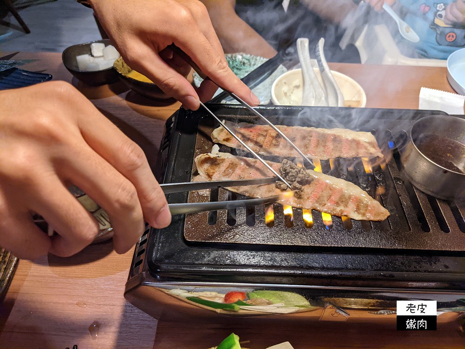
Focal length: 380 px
Prompt: I'd like to know the width of the stainless steel tongs at (249,108). Report lengths in metres. Round it.
Response: It's about 0.03 meters across.

Prompt: Give me the depth of the white ceramic spoon at (309,77). Report lengths in metres. Round it.
Response: It's roughly 0.49 meters from the lens.

Prompt: In this picture, how far from the camera is the stainless steel tongs at (249,108) (metres)? Round it.
Response: It's 0.37 meters away.

Prompt: Need the closer of the white ceramic bowl at (296,87) and the second pair of tongs at (217,204) to the camera.
Response: The second pair of tongs is the nearer one.

Prompt: What length does the white ceramic bowl at (296,87) have (metres)? Round it.
Response: About 0.12 meters.

